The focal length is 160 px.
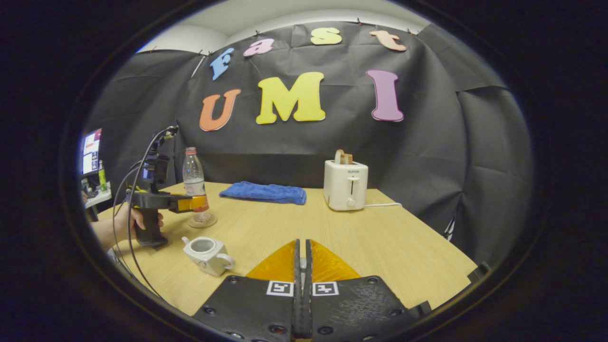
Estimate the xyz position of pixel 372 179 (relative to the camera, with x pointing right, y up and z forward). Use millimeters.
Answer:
(324, -26, 681)

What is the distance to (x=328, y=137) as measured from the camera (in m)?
0.655

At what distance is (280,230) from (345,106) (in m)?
0.618

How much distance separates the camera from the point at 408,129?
54.7cm

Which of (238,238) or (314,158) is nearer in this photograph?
(238,238)

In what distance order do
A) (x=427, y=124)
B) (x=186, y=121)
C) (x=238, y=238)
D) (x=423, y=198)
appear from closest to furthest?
(x=238, y=238), (x=427, y=124), (x=423, y=198), (x=186, y=121)

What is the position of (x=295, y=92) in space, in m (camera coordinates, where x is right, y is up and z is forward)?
(-0.052, 0.465, 0.651)

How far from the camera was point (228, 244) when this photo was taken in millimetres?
267

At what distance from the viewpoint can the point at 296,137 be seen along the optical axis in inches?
27.27

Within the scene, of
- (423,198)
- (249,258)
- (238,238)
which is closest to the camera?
(249,258)

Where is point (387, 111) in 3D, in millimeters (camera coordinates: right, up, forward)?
(361, 317, 544)

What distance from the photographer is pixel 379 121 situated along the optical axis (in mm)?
574

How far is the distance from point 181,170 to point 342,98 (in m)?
1.174

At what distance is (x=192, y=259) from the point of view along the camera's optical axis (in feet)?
0.482

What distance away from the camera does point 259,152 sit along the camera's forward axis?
73.1cm

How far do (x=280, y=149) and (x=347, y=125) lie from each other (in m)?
0.335

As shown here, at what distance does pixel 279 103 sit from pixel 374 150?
1.737 ft

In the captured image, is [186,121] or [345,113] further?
[186,121]

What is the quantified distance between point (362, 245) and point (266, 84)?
910mm

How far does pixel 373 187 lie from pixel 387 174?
10.6 cm

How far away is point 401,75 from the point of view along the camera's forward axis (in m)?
0.472

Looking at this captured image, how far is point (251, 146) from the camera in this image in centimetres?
73.5

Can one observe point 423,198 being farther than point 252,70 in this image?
No
